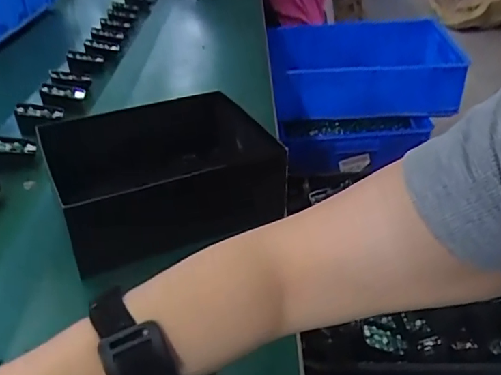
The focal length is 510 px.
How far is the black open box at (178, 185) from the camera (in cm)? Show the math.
Edge pixels: (63, 215), (286, 149)
Real span ≈ 26.3 cm
Span in the image = sqrt((286 - 63)^2 + (215 - 149)^2) = 233 px
Depth = focal length * real span / span in the image = 510 * 26.3 / 233 = 57.6 cm
